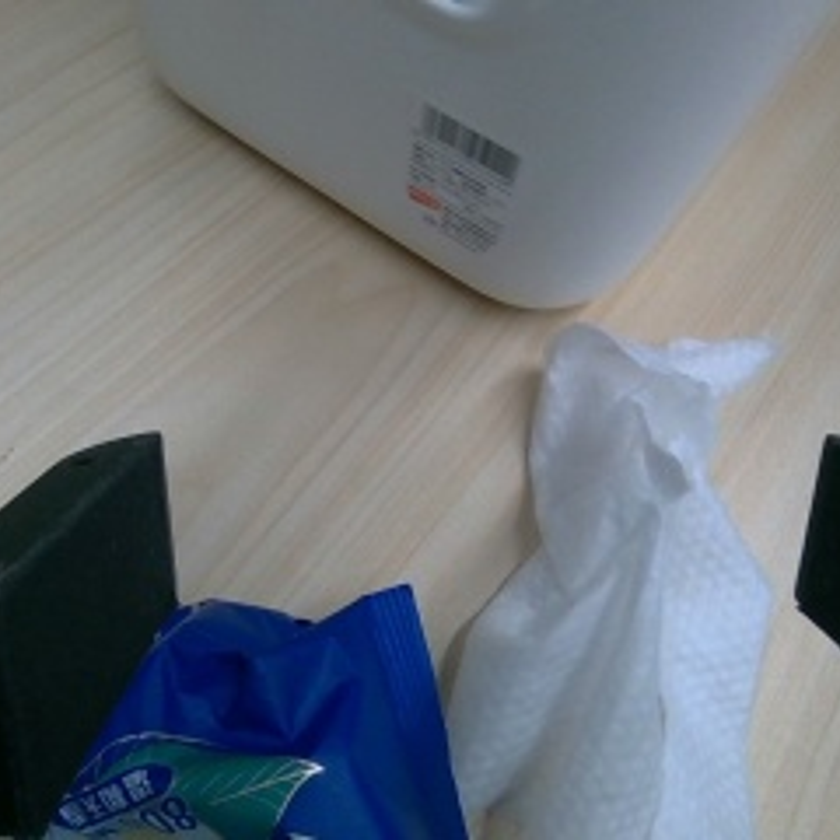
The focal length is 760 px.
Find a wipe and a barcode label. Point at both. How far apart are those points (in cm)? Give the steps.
Wipe: pixel (603, 691), depth ≈ 15.5 cm
Barcode label: pixel (442, 127), depth ≈ 17.3 cm
Offset across the image ≈ 12.6 cm
Depth offset = 17.3 - 15.5 = 1.8 cm
Distance = sqrt(offset across the image^2 + depth offset^2) = sqrt(12.6^2 + 1.8^2) = 12.7 cm
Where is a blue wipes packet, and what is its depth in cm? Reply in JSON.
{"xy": [274, 736], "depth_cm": 11.2}
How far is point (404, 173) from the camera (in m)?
0.192
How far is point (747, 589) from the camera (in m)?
0.179
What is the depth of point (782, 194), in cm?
25.9
